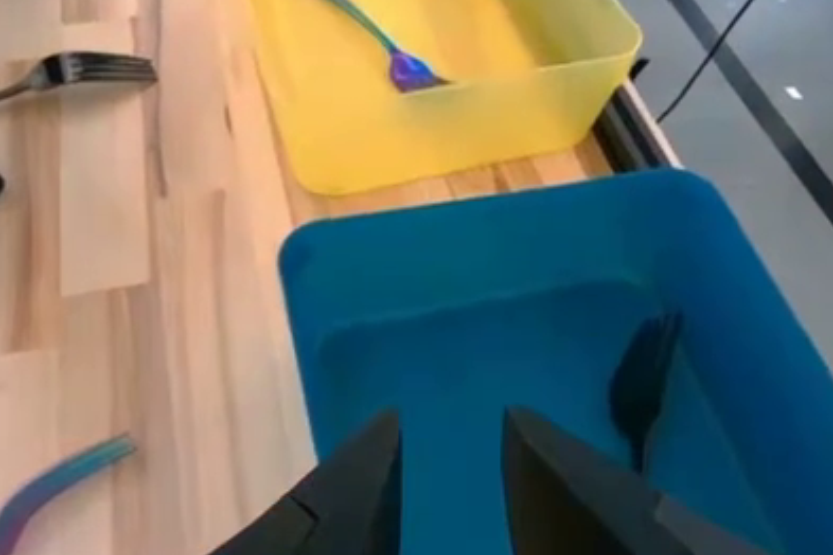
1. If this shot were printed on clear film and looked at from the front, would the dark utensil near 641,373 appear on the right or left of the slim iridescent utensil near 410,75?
Right.
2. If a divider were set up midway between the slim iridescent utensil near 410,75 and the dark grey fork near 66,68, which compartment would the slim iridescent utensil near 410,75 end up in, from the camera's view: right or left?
Right.
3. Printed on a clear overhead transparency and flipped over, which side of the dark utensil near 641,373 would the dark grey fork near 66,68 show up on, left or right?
Right.
